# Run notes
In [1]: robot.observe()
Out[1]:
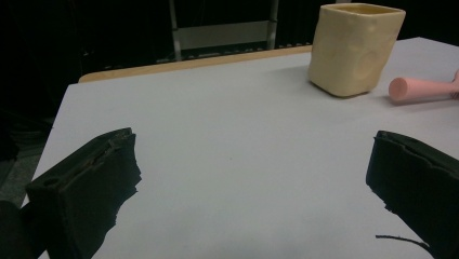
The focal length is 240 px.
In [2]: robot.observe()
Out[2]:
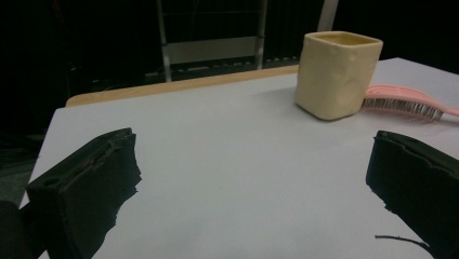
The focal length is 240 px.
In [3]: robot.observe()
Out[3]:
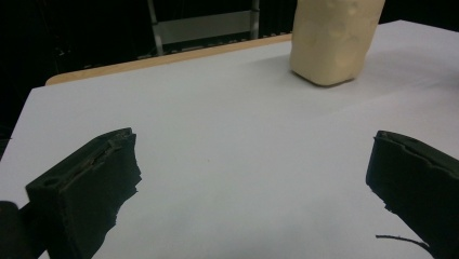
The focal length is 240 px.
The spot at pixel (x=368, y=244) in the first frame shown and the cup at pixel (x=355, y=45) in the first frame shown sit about twenty-three centimetres from each other.
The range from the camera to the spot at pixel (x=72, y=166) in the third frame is six centimetres.
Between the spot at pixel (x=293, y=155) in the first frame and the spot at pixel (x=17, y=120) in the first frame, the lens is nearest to the spot at pixel (x=293, y=155) in the first frame.
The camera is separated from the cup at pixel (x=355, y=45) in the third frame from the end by twenty-nine centimetres.
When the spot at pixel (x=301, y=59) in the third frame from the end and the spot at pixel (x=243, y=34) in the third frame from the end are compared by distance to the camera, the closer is the spot at pixel (x=301, y=59) in the third frame from the end.
